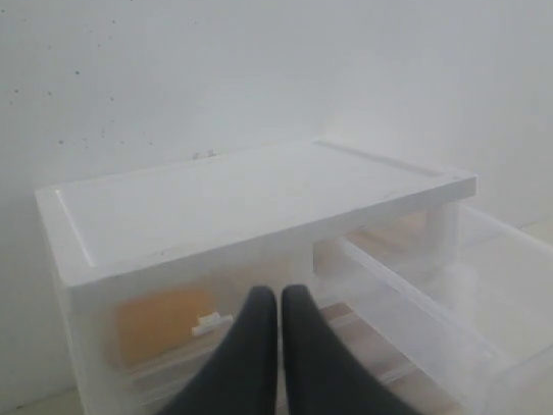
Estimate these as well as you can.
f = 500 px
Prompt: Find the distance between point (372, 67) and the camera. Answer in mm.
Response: 645 mm

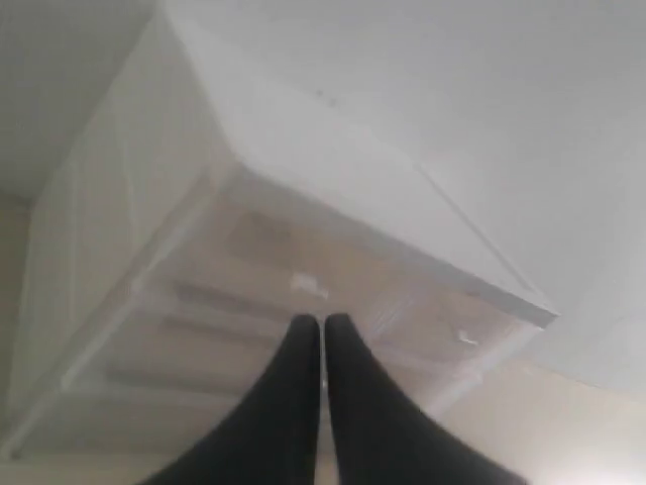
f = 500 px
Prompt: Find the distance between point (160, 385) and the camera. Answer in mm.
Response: 287 mm

